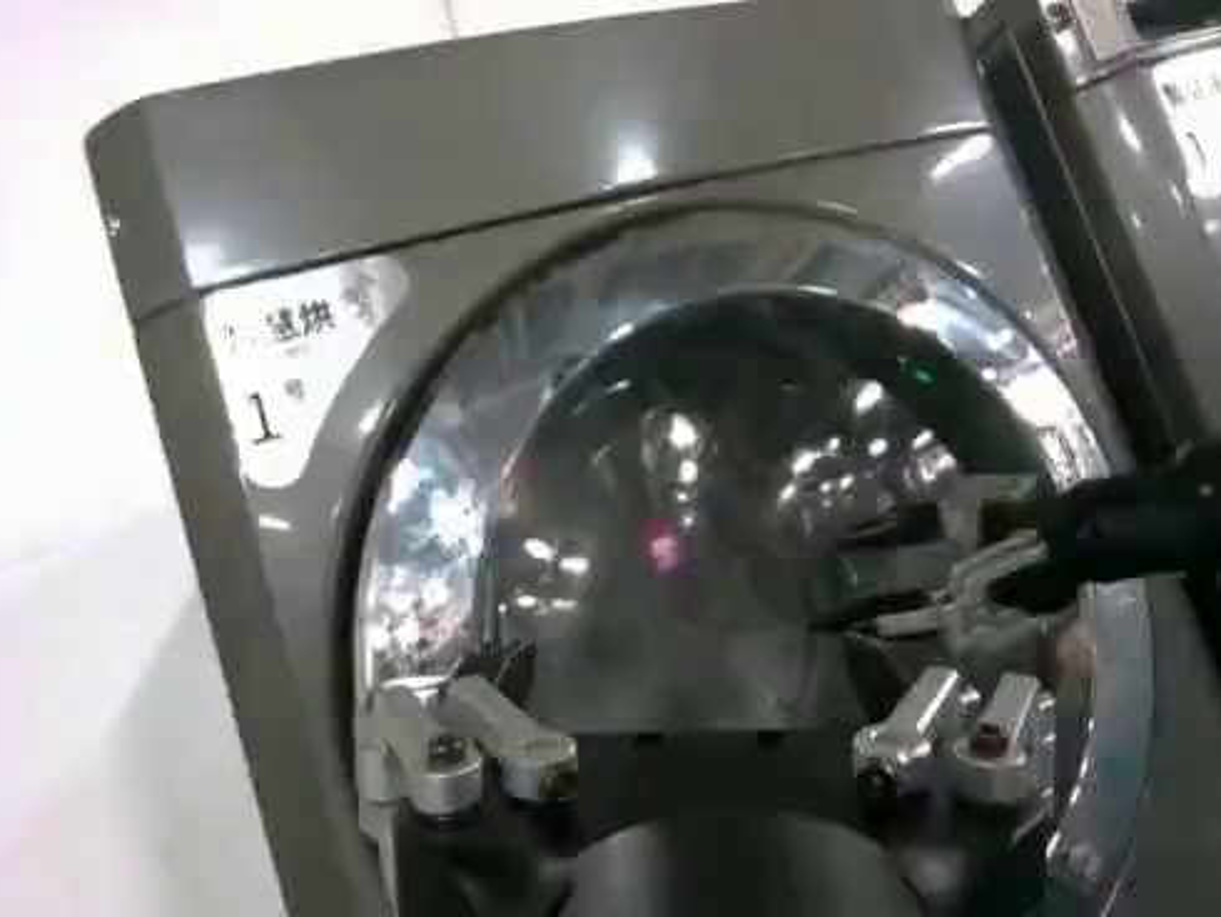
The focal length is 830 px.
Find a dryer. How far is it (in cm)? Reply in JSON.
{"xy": [599, 305], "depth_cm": 52.1}
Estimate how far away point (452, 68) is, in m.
0.55
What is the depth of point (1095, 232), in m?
0.71
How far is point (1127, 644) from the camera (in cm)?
58.7
